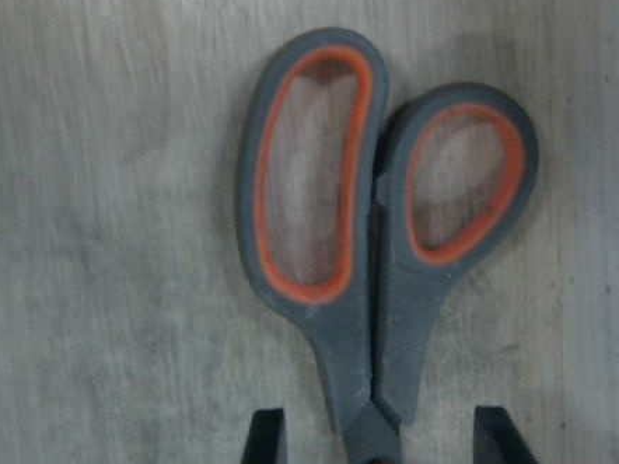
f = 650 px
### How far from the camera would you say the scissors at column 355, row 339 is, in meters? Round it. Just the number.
0.17

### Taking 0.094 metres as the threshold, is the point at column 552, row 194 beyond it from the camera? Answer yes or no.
yes

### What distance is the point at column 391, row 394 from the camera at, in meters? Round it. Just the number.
0.18

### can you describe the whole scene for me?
a pair of scissors with grey and orange handles lies on a pale, wood-grained surface, seen from above. the handles point away from the camera and the blades run out of view at the bottom. the lighting is dim and the picture is a bit blurry.

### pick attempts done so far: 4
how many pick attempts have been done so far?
4 pick attempts have been done so far.

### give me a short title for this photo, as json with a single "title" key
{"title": "grey and orange scissors on a wooden surface"}

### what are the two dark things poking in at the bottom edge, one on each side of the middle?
they look like the tips of the gripper's fingers.

